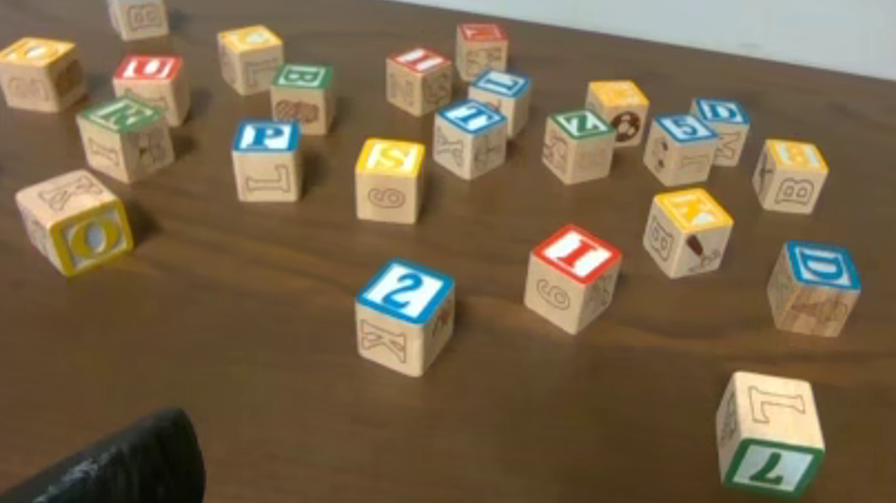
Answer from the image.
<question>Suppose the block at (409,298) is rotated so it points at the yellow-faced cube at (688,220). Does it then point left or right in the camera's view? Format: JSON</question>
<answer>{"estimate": "right"}</answer>
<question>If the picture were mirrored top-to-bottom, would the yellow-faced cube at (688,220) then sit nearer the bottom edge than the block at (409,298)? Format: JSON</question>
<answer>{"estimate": "yes"}</answer>
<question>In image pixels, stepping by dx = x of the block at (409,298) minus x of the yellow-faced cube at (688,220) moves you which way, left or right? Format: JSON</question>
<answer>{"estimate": "left"}</answer>
